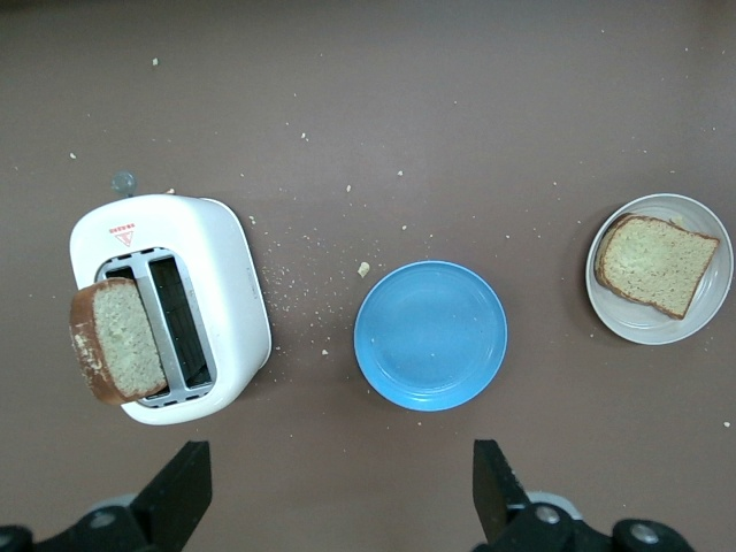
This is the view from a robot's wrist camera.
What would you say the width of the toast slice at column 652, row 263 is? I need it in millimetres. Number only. 140
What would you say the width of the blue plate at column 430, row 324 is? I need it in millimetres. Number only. 197
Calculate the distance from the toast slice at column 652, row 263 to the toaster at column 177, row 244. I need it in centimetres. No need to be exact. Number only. 57
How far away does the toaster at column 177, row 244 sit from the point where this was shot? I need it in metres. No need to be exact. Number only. 0.41
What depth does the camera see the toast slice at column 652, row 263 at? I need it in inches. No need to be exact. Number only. 23
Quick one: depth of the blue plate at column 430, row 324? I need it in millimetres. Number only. 587
